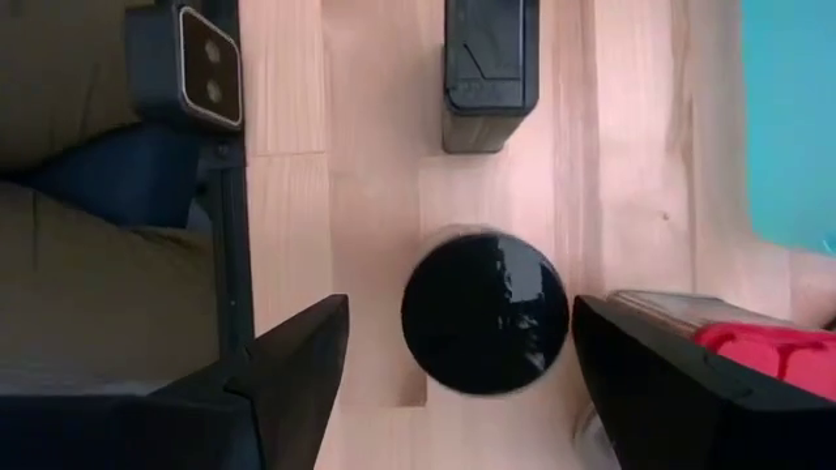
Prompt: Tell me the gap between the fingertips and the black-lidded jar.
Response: About 0.7 cm

